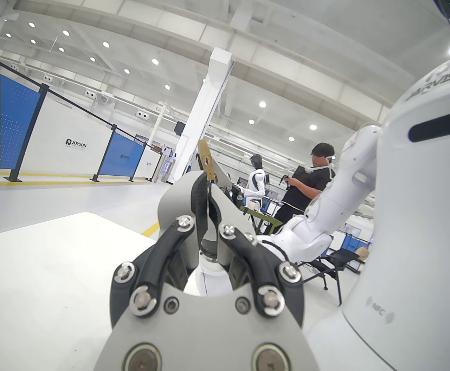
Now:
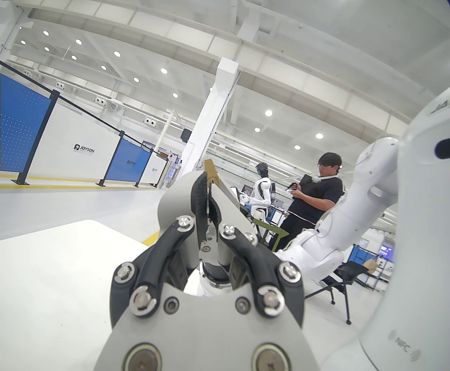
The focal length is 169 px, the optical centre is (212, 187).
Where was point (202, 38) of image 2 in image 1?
[194, 27]
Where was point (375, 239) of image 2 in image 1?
[367, 228]
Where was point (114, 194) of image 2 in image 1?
[109, 189]
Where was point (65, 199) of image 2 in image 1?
[59, 195]
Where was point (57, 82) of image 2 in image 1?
[45, 75]
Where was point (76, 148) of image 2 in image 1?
[67, 143]
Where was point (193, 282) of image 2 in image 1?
hidden
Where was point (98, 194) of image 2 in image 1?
[93, 190]
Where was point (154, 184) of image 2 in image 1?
[149, 179]
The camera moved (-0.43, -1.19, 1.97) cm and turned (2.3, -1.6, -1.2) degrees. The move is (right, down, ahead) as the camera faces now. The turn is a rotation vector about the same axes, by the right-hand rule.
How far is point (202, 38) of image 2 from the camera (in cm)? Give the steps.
Match in image 1: (194, 27)
Lens distortion: too large to triangulate
Depth ≈ 354.3 cm
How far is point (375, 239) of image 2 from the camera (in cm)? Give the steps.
Match in image 1: (367, 228)
Lens distortion: too large to triangulate
Depth ≈ 500.4 cm
